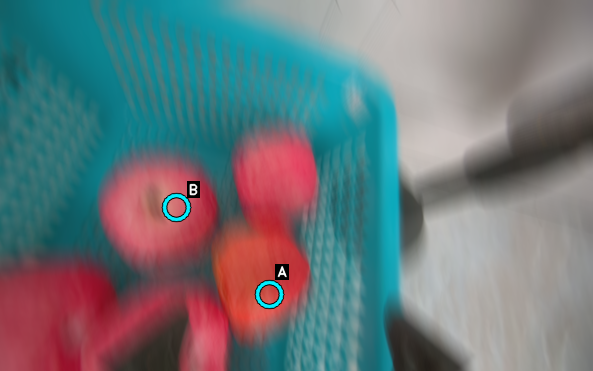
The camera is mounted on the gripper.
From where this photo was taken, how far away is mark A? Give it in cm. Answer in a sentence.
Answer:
From the lens, mark A is about 12.6 cm away.
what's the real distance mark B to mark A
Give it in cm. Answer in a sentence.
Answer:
The distance of mark B from mark A is about 7.7 cm.
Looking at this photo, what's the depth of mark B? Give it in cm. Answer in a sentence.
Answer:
Seen from the camera, mark B lies at a depth of 13.0 cm.
